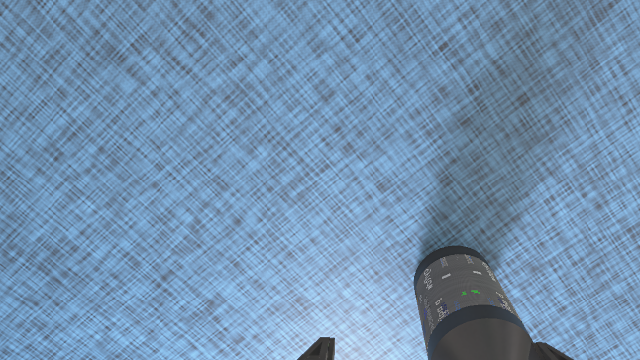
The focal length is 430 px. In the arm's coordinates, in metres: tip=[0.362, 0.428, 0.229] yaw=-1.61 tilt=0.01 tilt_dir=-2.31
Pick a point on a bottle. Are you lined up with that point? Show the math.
Bottle: pixel (476, 343)
Going straight down, the gripper lands at: (393, 170)
Error right in the image ≈ 0.041 m
Error up in the image ≈ -0.063 m
Image right, in the arm's axes = (cos(yaw), sin(yaw)) = (cos(-1.61), sin(-1.61)) = (-0.039, -0.999)
Image up, in the arm's axes = (-sin(yaw), cos(yaw)) = (0.999, -0.039)
Move = error right × image right + error up × image up = 0.041 × (-0.039, -0.999) + (-0.063) × (0.999, -0.039) = (-0.065, -0.039) m
Goal = tip + move = (0.362, 0.428) + (-0.065, -0.039) = (0.297, 0.389) m
Distance to move = √((-0.065)² + (-0.039)²) = 0.076 m
Lined up (within 0.02 m)? 0.076 ≥ 0.02, so no
